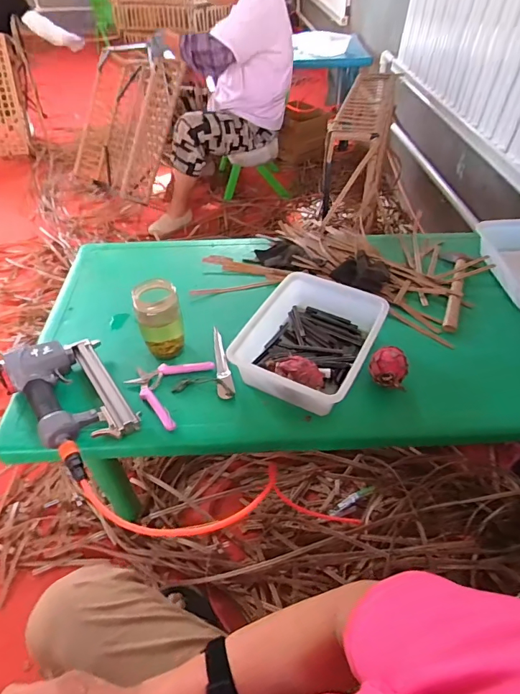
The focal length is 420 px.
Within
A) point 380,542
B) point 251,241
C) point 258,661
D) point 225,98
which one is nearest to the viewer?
point 258,661

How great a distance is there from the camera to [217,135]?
1.891 m

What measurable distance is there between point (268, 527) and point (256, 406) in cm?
48.1

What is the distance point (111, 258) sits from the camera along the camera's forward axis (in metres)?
1.028

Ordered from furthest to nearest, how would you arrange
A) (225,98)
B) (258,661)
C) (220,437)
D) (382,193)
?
(382,193), (225,98), (220,437), (258,661)

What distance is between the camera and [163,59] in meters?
1.833

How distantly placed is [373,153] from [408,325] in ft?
1.764

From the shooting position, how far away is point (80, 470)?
61.0cm

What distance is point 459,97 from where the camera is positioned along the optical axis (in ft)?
5.423

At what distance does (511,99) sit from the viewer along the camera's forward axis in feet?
4.302

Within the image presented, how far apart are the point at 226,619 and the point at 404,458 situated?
0.609 metres

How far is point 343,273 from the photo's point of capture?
3.116ft

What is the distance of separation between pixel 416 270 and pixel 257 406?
59.1 cm

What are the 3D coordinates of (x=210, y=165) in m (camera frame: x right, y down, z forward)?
(-0.314, -1.139, 2.650)

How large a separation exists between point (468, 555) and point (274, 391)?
2.129ft

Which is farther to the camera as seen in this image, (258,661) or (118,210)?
(118,210)

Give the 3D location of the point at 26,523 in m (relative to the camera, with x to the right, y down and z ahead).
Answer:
(-0.580, 0.437, 1.047)

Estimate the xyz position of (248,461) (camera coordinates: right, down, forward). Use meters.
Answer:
(-0.031, 0.319, 1.175)

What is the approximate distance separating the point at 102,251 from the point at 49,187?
64.81 inches

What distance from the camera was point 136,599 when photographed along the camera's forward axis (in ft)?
1.687

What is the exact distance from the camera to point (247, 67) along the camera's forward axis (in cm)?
181.9

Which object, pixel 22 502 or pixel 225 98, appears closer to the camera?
pixel 22 502

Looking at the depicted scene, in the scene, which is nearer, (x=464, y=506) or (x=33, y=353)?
(x=33, y=353)
